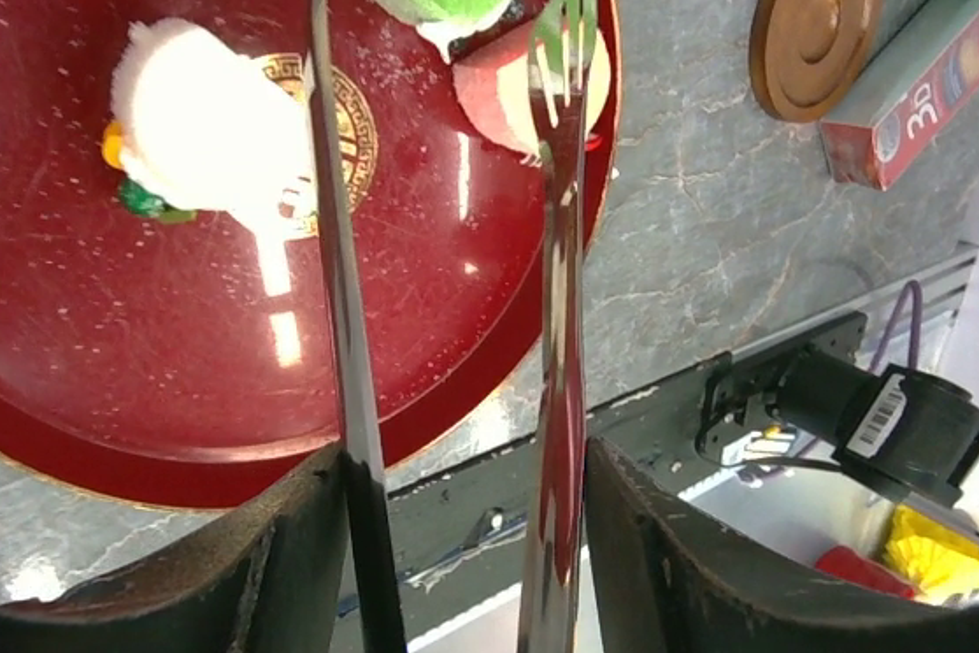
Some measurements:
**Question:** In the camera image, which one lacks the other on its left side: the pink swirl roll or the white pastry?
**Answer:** The white pastry

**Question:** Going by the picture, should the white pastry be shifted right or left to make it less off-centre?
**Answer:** Right

